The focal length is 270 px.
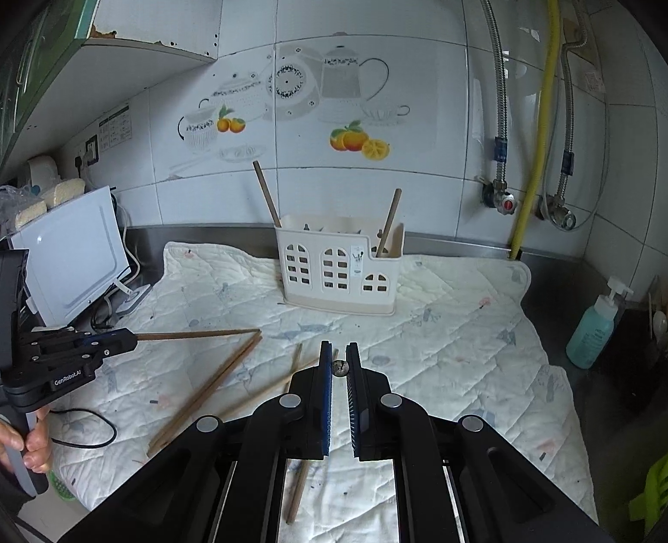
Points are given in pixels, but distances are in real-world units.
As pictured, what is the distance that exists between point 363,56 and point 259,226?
0.367 m

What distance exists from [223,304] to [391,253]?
0.306 metres

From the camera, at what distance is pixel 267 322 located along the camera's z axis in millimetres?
412

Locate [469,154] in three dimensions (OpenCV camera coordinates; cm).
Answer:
(22.7, -19.9, 37.3)

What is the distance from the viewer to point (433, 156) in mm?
390

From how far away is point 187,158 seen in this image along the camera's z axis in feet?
1.531

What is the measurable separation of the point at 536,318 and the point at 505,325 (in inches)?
3.92

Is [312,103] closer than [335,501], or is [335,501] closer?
[335,501]

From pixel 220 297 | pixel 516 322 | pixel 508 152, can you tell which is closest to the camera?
pixel 508 152

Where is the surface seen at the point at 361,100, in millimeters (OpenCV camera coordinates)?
(44, -281, 370)

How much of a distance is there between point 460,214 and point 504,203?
0.101 metres

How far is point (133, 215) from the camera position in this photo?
0.564 metres

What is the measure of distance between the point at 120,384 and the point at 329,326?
1.118 feet

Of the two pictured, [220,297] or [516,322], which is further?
[220,297]

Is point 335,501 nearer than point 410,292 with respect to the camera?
Yes

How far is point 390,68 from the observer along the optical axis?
1.090ft

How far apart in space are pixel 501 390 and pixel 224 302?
0.469m

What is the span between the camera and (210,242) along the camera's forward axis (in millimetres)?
523

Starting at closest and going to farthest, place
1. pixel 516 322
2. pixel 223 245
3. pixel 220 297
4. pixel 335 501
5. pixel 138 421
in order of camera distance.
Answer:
pixel 335 501, pixel 138 421, pixel 516 322, pixel 220 297, pixel 223 245

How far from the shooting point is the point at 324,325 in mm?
407

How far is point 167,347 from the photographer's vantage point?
1.128 ft

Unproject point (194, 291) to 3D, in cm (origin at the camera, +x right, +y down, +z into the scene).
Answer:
(-28.4, 3.8, 48.7)

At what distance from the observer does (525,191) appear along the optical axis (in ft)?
1.221
